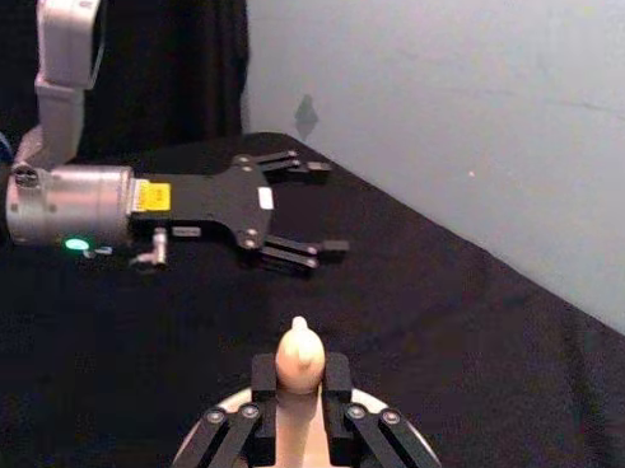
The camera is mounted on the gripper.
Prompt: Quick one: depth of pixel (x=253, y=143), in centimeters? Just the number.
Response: 81.2

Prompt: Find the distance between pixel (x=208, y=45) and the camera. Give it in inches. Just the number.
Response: 34.5

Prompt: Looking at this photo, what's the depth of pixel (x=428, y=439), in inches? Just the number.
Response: 13.6

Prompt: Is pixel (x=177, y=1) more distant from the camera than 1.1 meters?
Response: no

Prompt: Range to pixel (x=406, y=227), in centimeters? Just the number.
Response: 59.3

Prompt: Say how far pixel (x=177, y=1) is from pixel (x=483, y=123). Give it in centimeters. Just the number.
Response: 61.0

